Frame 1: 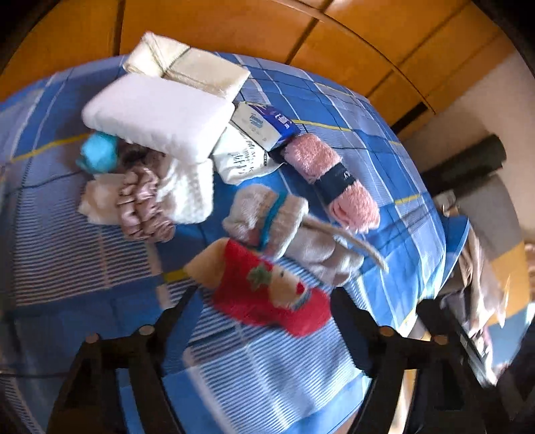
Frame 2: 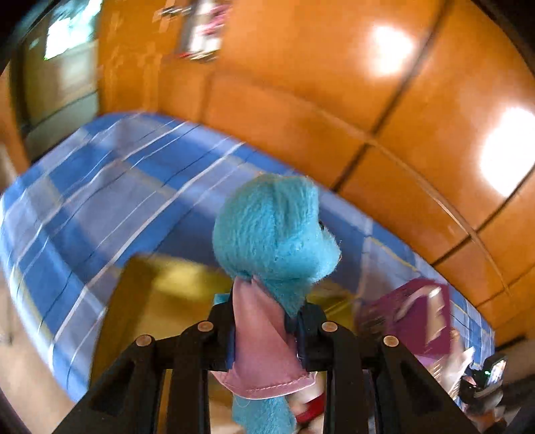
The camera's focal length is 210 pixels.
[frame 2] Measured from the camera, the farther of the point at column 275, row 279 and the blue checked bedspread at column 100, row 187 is the blue checked bedspread at column 100, row 187.
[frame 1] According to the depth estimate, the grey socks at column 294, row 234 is 0.13m from the camera.
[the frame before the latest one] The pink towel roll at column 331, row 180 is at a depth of 0.19m.
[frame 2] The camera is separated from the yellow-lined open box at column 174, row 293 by 0.23m.
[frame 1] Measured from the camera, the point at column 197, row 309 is 0.10m away.
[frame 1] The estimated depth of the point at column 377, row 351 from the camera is 0.06m.
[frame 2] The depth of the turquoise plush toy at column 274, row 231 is 0.09m.
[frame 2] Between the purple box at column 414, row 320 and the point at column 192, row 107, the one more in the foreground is the purple box at column 414, row 320.
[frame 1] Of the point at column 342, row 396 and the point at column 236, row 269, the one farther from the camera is the point at column 342, row 396.
